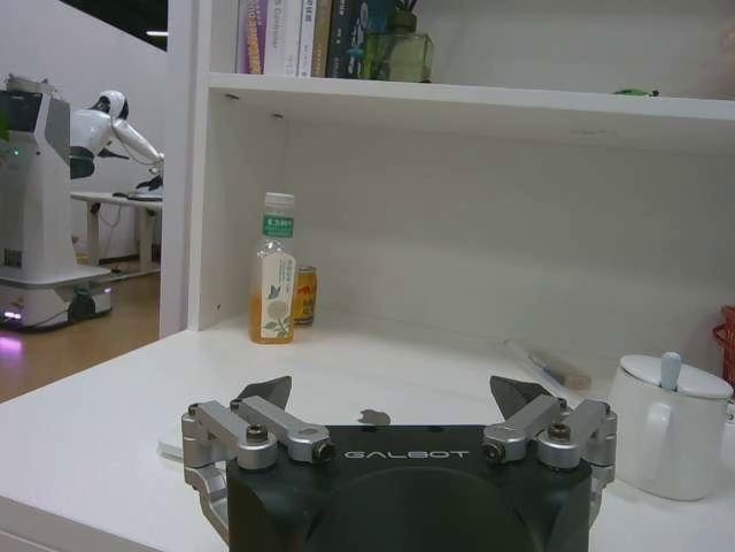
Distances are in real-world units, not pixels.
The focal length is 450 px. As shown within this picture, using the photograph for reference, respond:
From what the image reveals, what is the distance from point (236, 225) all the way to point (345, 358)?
268 mm

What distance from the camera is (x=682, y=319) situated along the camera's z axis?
0.688m

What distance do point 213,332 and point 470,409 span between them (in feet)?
1.227

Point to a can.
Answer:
(301, 294)

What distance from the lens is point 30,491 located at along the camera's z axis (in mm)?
297

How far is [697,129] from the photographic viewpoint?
48.9 centimetres

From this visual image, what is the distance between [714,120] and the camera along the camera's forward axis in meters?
0.443

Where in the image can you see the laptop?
(173, 442)

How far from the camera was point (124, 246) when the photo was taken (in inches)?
174.87

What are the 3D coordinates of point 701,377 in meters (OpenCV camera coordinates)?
(0.285, 0.082, 0.384)

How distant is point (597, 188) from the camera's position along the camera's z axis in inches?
27.16

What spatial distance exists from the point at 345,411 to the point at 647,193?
1.856 ft

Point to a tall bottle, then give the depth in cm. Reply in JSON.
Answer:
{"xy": [272, 270], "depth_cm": 59.7}

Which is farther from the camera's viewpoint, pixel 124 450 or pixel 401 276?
pixel 401 276

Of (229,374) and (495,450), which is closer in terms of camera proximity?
(495,450)

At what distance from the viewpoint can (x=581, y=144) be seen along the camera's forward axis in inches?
26.46

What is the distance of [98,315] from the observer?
2.892 metres

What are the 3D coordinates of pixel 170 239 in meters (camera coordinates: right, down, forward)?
(-0.399, -0.085, 0.904)

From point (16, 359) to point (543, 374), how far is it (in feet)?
8.272

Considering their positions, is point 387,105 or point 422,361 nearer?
point 387,105
